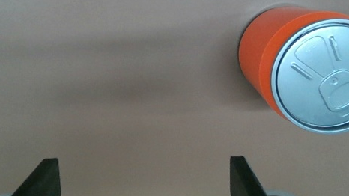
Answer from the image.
Input: Which way is the grey pull-tab lid at (334, 75) from the fingertips, left or right, and how far (millimetres)?
Output: 247 right
Input: For the gripper to line up with the grey pull-tab lid at (334, 75), what vertical move in the tool frame is needed (millimetres)?
Output: 5 up
Input: Would a 400 millimetres advance of the TCP along its approach vector fall short of the grey pull-tab lid at (334, 75)? Write 1 for yes and 0 for no.
Output: 0
